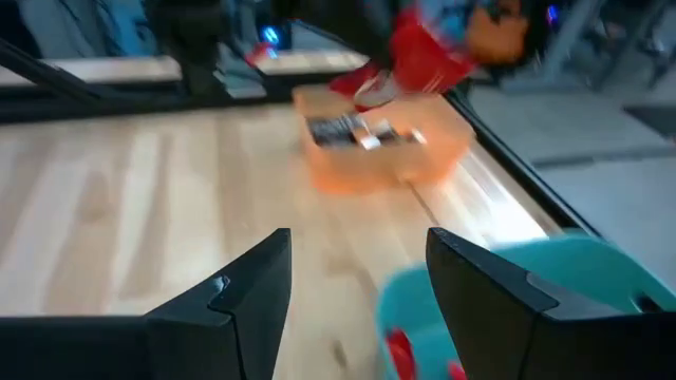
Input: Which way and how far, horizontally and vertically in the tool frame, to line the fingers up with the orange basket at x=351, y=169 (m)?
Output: It's 0.004 metres right and 0.054 metres down.
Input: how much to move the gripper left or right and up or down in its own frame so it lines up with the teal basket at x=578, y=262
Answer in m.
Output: Go 0.180 metres right and 0.095 metres down.
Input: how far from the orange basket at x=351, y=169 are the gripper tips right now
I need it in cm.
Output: Something like 25.4 centimetres.
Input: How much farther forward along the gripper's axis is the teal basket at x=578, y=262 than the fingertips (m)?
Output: 0.135 metres from the fingertips.
